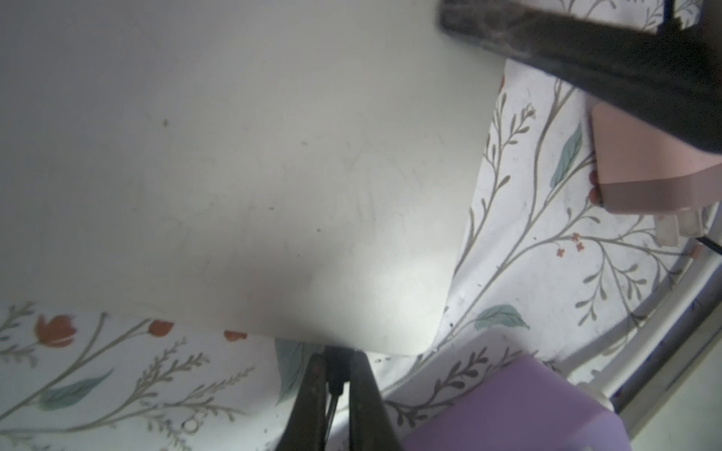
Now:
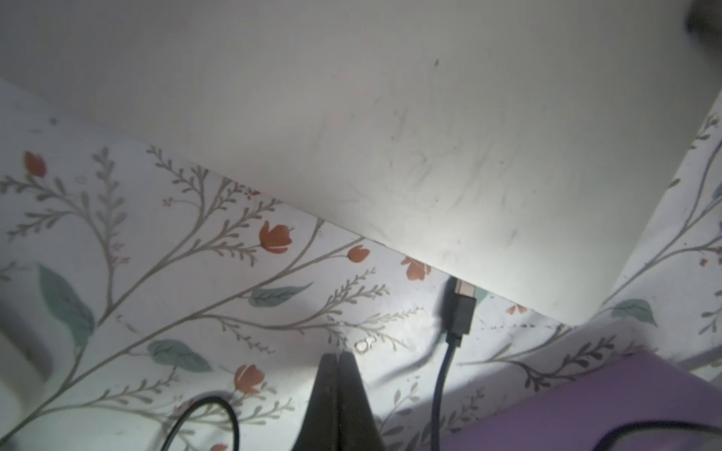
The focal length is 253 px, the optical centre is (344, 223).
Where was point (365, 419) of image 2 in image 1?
on the gripper
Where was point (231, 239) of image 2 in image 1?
[1, 343]
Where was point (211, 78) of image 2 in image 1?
out of view
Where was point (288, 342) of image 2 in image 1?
[101, 439]
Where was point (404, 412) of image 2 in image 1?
out of view
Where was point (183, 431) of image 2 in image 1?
out of view
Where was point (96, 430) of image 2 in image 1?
out of view
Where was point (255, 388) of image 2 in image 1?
out of view
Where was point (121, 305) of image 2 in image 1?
out of view
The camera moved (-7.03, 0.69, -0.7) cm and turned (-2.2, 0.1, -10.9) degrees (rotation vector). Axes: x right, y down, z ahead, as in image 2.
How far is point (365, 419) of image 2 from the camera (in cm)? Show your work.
Match in image 1: it moves with the camera, so can't triangulate
Depth by eye ≈ 6.5 cm
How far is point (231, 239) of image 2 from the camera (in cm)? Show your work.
Match in image 1: (1, 343)
Lens distortion: small
Without the rotation = (1, 343) rotated by (2.2, -0.1, 10.9) degrees = (-11, 266)
Parallax in x = -11 - 231 = -242 px
Pixels from centre = -11 - 344 = -355 px
Depth = (focal length · move right - pixels from centre · move ahead) / parallax = (253 · (-7.03) - (-355) · (-0.7)) / (-242) = (-1778.59 - 248.5) / (-242) = -2027.09 / (-242) = 8.4 cm
